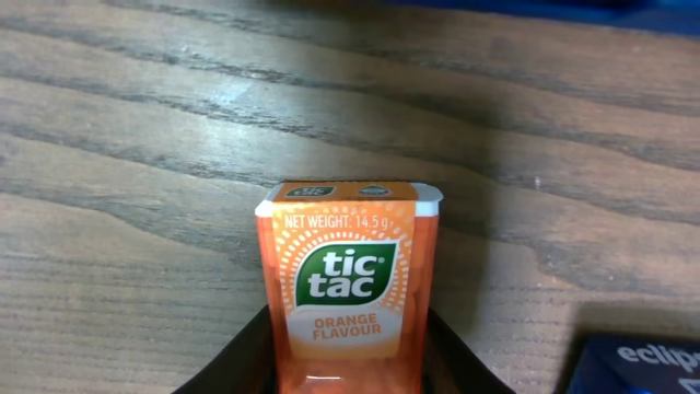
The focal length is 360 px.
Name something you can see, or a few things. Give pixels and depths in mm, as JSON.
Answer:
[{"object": "orange box", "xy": [349, 290], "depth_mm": 75}]

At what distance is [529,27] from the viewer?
78 millimetres

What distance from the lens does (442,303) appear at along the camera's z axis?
97mm

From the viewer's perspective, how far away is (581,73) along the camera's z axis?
7.9cm

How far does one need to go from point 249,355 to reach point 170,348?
0.044 metres

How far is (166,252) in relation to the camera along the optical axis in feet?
0.305

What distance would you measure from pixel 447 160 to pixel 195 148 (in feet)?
0.201

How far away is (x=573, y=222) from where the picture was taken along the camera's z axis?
89 millimetres

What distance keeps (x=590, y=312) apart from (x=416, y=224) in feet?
0.211

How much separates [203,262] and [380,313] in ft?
0.160

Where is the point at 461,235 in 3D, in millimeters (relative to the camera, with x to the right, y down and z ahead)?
(31, 10, 91)

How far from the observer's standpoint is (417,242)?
0.238 ft

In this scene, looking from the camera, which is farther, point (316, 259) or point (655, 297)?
point (655, 297)

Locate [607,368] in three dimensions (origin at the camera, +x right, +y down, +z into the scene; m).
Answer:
(0.068, 0.043, 0.090)

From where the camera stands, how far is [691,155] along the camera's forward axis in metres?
0.084

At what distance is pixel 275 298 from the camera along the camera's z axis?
0.076 m

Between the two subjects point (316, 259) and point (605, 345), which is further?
point (605, 345)

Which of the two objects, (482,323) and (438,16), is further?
(482,323)
